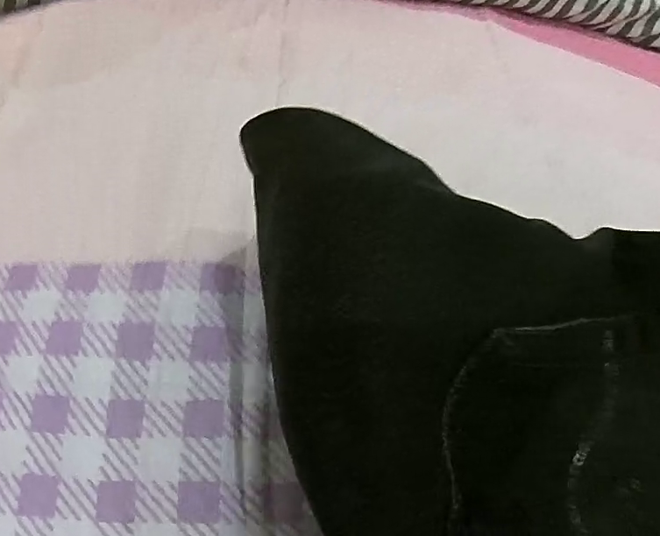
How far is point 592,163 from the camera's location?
0.292 metres

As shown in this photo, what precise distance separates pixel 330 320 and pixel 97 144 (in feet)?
0.560

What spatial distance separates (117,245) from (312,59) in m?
0.155

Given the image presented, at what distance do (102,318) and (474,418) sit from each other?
0.445 feet

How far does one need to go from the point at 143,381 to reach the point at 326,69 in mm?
195

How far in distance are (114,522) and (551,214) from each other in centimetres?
23.6

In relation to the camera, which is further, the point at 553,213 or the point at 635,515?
the point at 553,213

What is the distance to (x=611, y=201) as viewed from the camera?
0.275 meters

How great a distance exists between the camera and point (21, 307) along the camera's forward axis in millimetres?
180

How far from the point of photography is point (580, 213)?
0.859 ft

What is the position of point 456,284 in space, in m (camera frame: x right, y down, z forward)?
(0.032, 0.004, 0.134)

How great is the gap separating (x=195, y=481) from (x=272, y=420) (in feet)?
0.107

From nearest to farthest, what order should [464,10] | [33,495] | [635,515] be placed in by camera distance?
[635,515] → [33,495] → [464,10]

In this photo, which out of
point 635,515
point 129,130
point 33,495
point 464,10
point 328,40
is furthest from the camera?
point 464,10

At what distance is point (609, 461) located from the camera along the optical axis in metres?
0.118

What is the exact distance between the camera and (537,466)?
115 mm

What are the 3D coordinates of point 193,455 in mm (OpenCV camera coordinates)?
(-45, 57, 160)

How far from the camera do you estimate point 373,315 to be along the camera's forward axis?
0.124 metres

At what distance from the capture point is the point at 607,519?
0.110 meters

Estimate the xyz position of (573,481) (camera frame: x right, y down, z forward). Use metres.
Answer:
(0.059, 0.051, 0.115)

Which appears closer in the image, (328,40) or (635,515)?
(635,515)

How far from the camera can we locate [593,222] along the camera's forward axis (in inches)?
10.23

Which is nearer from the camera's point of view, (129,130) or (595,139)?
(129,130)
